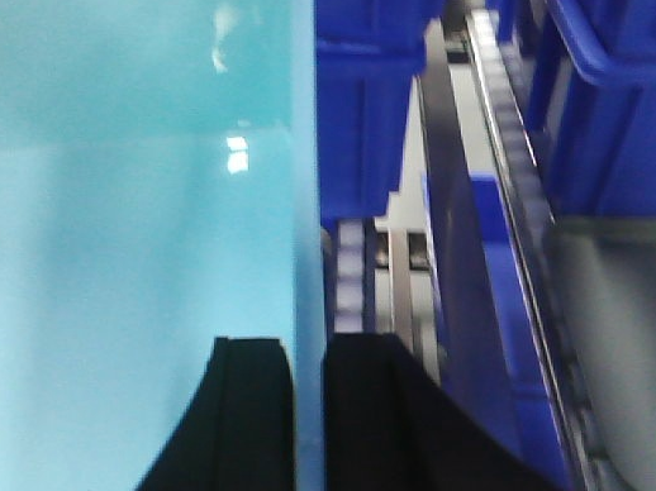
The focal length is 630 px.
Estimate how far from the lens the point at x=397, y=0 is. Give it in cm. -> That's 46.3 centimeters.
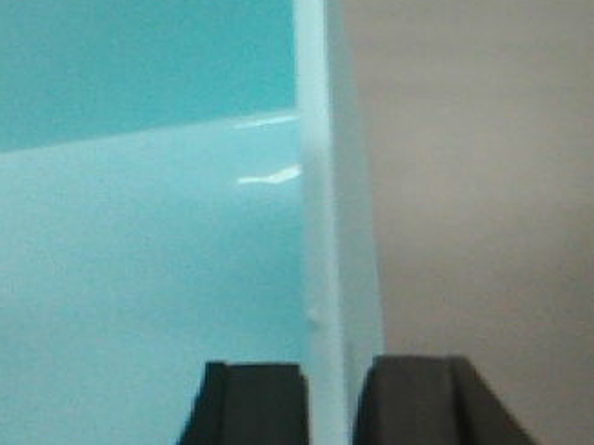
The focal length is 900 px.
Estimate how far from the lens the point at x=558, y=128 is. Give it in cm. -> That's 190.4 centimeters.
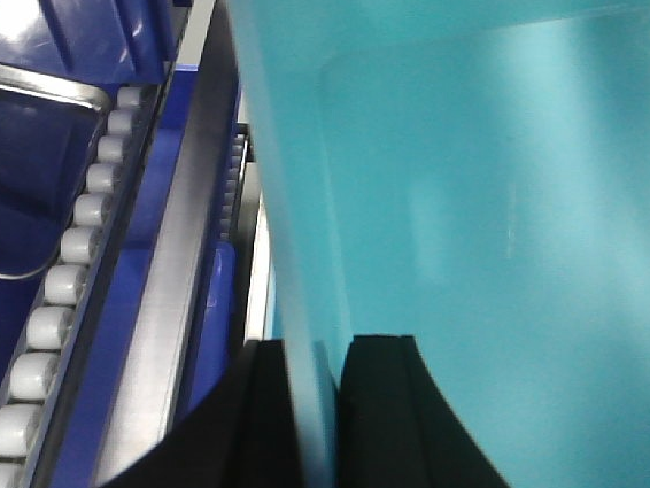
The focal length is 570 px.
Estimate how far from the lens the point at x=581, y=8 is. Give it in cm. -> That's 21.1 centimeters.
